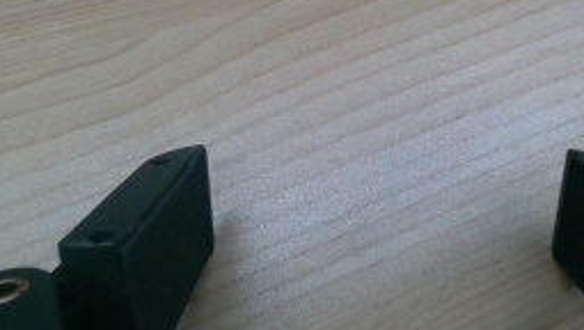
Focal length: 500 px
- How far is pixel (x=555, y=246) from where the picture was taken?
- 4.1 inches
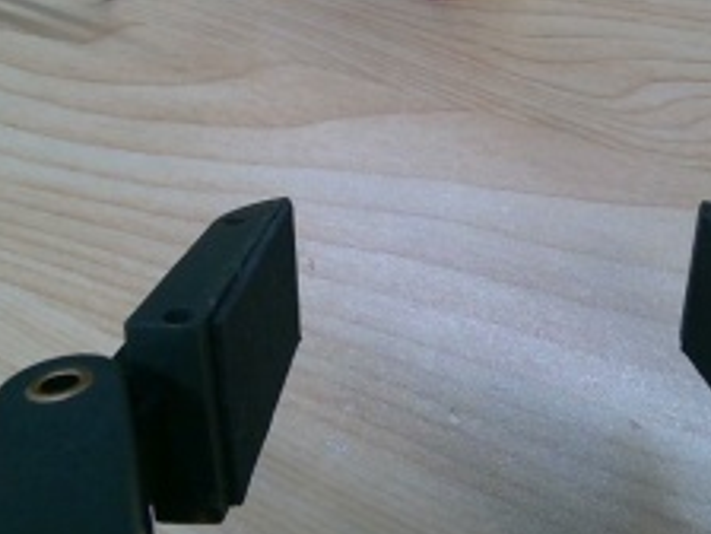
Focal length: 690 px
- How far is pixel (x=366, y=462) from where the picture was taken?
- 5.2 inches
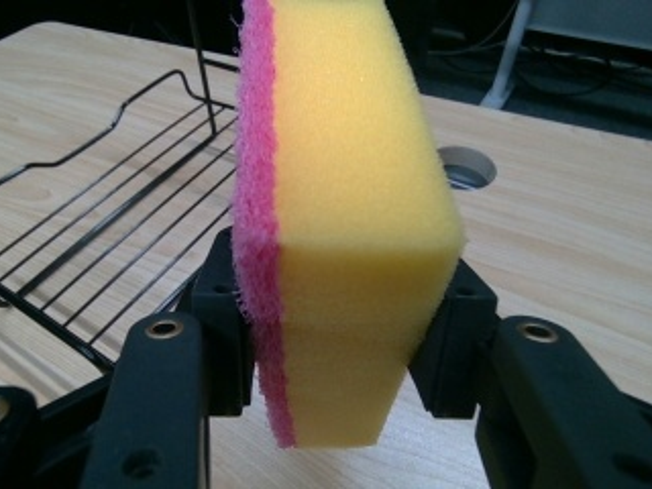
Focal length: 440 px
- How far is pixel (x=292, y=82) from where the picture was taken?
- 2.3 inches
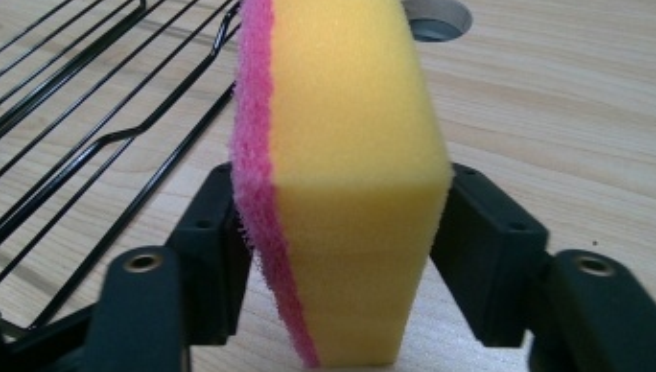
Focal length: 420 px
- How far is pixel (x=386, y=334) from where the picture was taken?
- 4.4 inches
